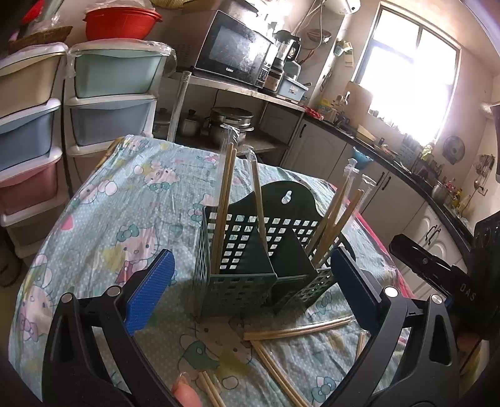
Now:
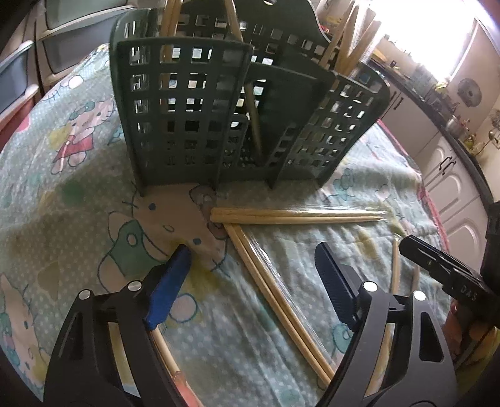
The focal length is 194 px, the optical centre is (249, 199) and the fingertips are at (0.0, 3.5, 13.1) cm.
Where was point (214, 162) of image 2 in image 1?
[245, 308]
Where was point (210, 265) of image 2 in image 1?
[245, 361]
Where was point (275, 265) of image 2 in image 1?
[277, 359]
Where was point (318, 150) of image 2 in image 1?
[306, 295]
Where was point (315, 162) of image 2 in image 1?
[304, 298]
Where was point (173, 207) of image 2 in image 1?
[220, 331]
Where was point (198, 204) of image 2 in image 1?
[234, 329]
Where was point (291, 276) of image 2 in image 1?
[286, 364]
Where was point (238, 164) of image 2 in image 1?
[258, 307]
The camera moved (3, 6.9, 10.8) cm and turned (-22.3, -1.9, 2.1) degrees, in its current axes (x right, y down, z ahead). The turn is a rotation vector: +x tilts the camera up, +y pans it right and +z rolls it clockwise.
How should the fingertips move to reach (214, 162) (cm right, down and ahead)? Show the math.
Same point in image 1: (245, 308)
Lens distortion: too large to triangulate
Depth ≈ 13.2 cm
Right of the camera = (x - centre x) × depth / focal length = (214 - 249) × 13.2 / 194 = -2.4 cm
Down from the camera = (y - centre y) × depth / focal length = (162 - 199) × 13.2 / 194 = -2.5 cm
Offset = (right, down, depth) - fingertips = (-2.4, -2.5, 13.2) - (0.0, 3.5, 13.1) = (-2.4, -6.0, 0.1) cm
If I closed now, would that point be between the fingertips? no
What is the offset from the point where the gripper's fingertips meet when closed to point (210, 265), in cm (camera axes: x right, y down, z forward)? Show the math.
Same point in image 1: (245, 361)
Lens distortion: large, but it mostly cancels out here
Without the rotation = (245, 361) rotated by (22.3, 1.9, -2.1) degrees = (255, 260)
Parallax in x = 255 - 210 = 45 px
Pixels from centre = 255 - 249 = 6 px
Depth = (focal length × move right - pixels from centre × move ahead) / parallax = (194 × 3 - 6 × 10.8) / 45 = (582 - 64.8) / 45 = 517.2 / 45 = 11.5 cm
Right of the camera ≈ -2.4 cm
Down from the camera ≈ 4.2 cm
Offset = (right, down, depth) - fingertips = (-2.4, 4.2, 11.5) - (0.0, 3.5, 13.1) = (-2.4, 0.7, -1.6) cm
If I closed now, would that point be between the fingertips? maybe
